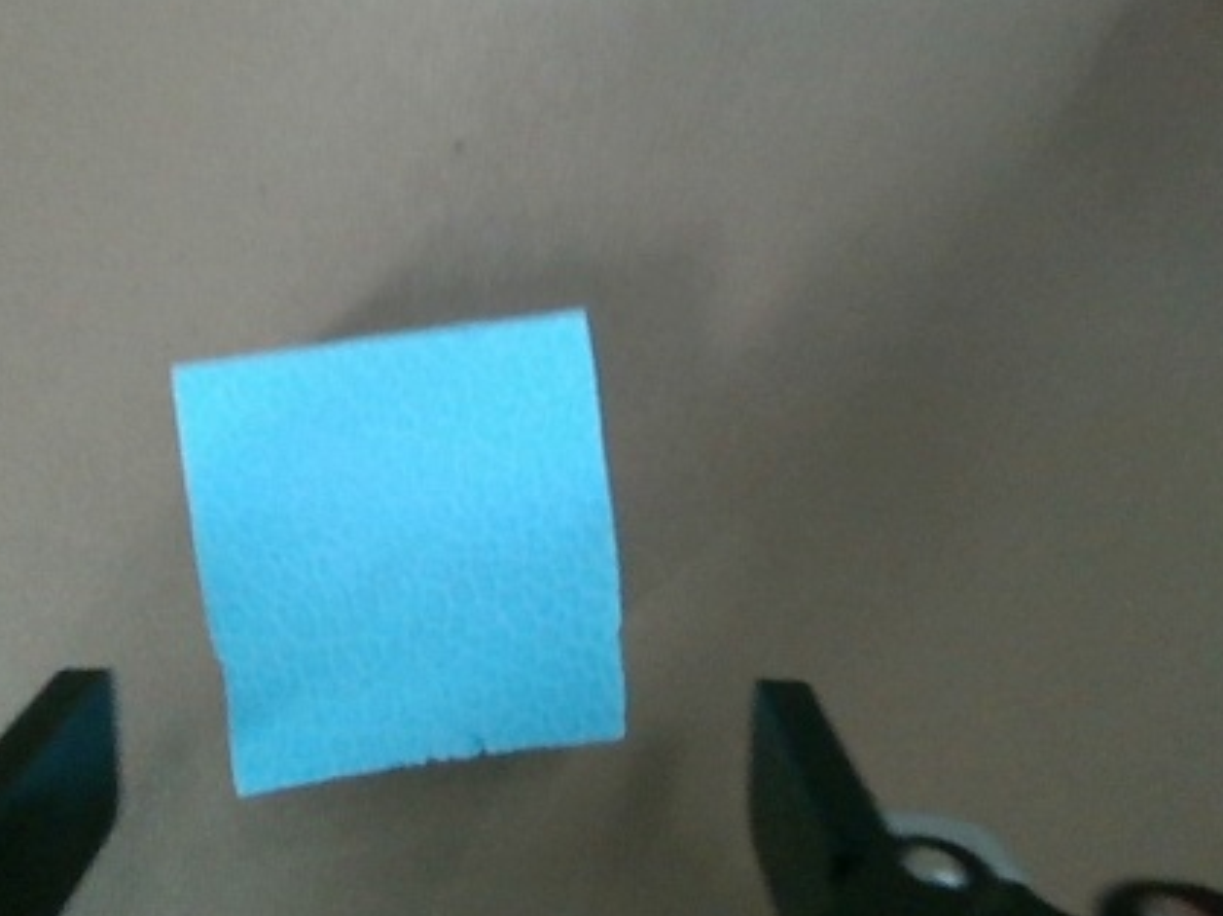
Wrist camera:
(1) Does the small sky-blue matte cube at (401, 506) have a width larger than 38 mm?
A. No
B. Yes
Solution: B
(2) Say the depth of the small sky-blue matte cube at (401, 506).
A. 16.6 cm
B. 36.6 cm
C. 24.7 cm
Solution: A
